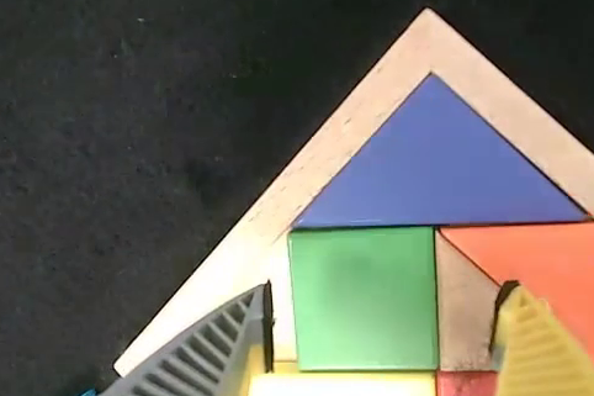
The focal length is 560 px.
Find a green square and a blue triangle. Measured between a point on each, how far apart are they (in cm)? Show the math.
Green square: pixel (364, 296), depth ~ 14.4 cm
Blue triangle: pixel (441, 160), depth ~ 13.5 cm
Difference across the image ~ 3.8 cm
Depth difference = 14.4 - 13.5 = 0.9 cm
Straight-line distance = sqrt(difference across the image**2 + depth difference**2) = sqrt(3.8**2 + 0.9**2) = 3.9 cm
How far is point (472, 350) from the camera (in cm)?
14.2
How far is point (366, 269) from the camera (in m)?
0.143
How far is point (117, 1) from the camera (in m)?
0.142
